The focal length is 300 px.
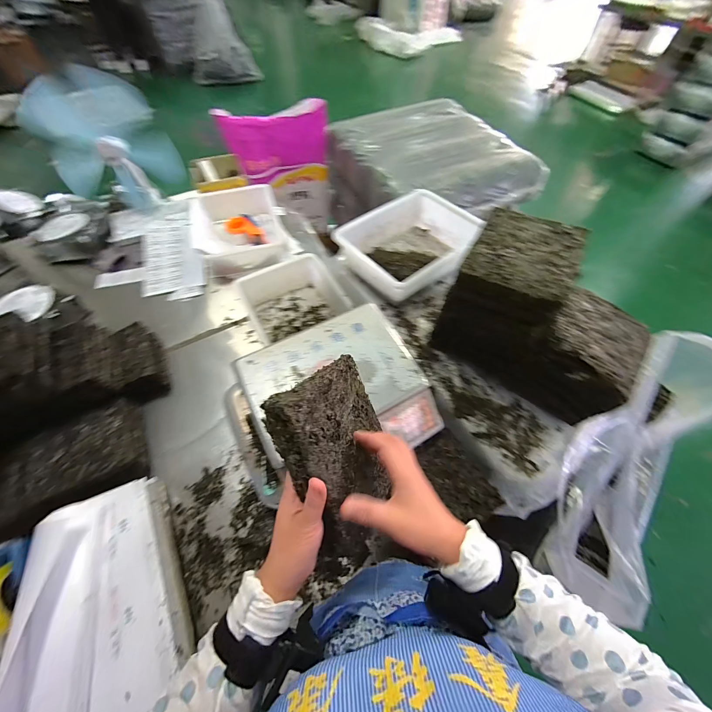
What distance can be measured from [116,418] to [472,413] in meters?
0.853

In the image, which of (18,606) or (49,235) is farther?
(49,235)

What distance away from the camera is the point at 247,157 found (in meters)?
1.371

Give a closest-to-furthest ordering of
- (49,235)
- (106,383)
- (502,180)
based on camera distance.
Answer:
1. (106,383)
2. (49,235)
3. (502,180)

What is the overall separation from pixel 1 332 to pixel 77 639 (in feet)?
1.990

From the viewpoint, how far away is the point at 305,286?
102.7 centimetres

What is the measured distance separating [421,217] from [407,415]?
674mm

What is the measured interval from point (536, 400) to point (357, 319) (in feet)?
1.450

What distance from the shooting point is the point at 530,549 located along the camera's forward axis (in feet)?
2.368

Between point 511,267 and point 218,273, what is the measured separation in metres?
0.932

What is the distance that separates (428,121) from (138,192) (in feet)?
4.293

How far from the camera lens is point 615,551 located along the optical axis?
57.0 centimetres

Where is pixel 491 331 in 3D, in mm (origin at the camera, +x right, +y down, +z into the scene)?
(283, -51, 631)

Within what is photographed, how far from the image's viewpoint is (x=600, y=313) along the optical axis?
0.593 metres

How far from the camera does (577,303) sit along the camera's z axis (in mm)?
607

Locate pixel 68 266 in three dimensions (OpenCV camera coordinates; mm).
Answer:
(-994, -308, 1042)

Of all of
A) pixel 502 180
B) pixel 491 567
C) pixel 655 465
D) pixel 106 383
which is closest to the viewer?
pixel 491 567

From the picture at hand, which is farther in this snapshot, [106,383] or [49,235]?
[49,235]

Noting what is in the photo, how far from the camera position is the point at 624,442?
0.714 meters

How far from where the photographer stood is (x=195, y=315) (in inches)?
38.07

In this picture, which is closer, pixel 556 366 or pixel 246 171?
pixel 556 366

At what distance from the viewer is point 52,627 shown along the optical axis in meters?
0.505

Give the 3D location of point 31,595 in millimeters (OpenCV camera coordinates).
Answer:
(-535, 394, 498)
